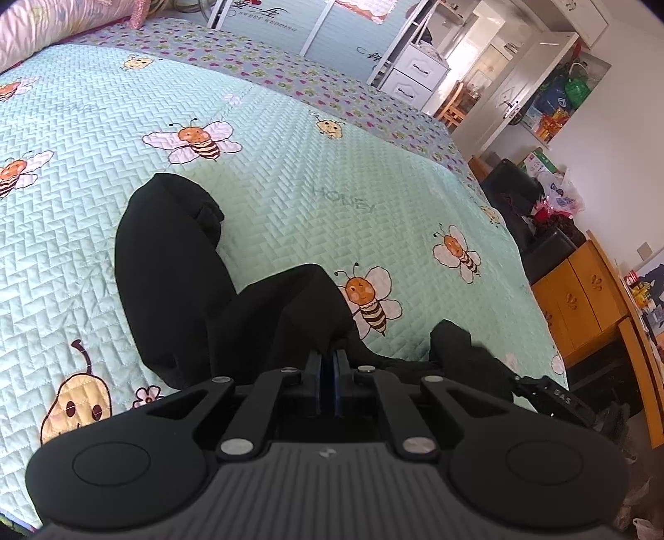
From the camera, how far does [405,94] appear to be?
2.020 m

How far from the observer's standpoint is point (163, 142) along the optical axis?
1.395 feet

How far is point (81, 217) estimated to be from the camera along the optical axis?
0.284 meters

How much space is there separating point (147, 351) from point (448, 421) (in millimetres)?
248

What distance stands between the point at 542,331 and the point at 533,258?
2.634 ft

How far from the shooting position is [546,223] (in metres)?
1.387

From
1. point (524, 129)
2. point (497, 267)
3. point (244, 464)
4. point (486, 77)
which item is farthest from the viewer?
point (486, 77)

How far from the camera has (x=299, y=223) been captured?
1.478 feet

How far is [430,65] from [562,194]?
1340 mm

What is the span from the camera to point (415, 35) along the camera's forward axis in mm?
1671

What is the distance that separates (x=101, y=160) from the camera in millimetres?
344

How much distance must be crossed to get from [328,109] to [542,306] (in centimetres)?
127.0

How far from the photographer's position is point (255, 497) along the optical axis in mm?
44

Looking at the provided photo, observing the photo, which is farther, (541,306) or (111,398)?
(541,306)

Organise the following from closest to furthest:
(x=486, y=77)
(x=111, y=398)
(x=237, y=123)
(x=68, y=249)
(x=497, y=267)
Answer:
(x=111, y=398) → (x=68, y=249) → (x=237, y=123) → (x=497, y=267) → (x=486, y=77)

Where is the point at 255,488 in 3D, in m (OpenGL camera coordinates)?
(-0.013, -0.038, -0.046)

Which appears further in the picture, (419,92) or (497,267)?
(419,92)

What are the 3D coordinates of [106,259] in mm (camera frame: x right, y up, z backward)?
(-241, 24, -276)

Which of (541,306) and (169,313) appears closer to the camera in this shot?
(169,313)

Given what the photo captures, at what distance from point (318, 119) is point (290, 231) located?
467 mm

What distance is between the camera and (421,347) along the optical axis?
1.358 feet

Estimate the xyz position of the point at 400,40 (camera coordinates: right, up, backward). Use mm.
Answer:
(549, 1779, -1717)

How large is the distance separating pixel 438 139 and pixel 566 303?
0.946 m
